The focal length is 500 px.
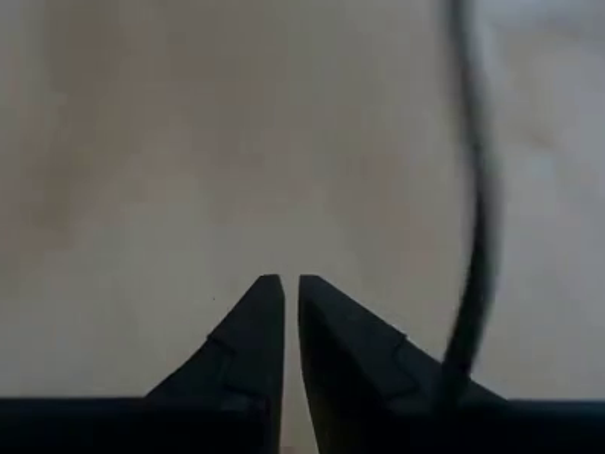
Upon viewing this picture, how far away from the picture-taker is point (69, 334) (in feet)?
0.462

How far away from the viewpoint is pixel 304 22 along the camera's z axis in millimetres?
190

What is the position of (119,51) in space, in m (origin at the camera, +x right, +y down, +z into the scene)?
(-0.066, -0.064, 0.172)

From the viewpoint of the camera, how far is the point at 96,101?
6.47 inches

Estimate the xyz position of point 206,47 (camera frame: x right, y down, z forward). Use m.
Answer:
(-0.036, -0.066, 0.179)

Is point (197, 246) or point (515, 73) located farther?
point (515, 73)

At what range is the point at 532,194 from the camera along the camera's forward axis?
0.186 metres

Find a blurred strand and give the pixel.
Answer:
(479,166)

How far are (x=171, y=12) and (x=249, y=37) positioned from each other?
3.1 centimetres

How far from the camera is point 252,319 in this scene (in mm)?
81

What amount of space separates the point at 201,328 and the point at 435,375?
0.096 metres

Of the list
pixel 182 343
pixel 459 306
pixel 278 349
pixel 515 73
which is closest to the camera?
pixel 278 349

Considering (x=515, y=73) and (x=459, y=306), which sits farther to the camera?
(x=515, y=73)

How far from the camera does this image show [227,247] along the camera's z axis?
15.8cm

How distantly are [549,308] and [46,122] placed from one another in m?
0.178

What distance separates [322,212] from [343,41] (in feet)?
0.231

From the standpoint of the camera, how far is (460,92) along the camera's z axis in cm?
19.4

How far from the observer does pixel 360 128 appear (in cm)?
18.1
